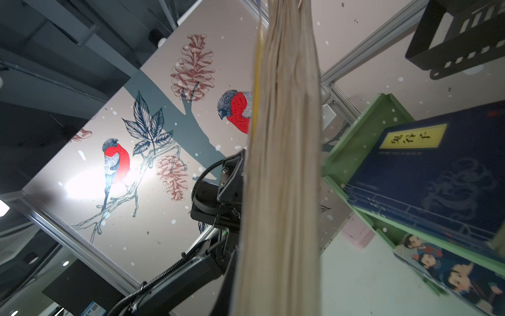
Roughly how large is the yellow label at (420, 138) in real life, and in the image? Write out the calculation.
True span ≈ 8.5 cm
Endpoints: (381, 145), (442, 135)
Span in pixels = √((442 - 381)² + (145 - 135)²) = 62 px
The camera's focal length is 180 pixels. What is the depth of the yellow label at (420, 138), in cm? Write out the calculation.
Depth = focal length · true span / span in pixels = 180 · 8.5 / 62 = 24.7 cm
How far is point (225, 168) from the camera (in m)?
0.281
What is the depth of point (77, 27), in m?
1.711
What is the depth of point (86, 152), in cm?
63.4
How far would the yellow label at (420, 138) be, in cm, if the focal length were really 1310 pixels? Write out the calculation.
Depth = focal length · true span / span in pixels = 1310 · 8.5 / 62 = 179.6 cm
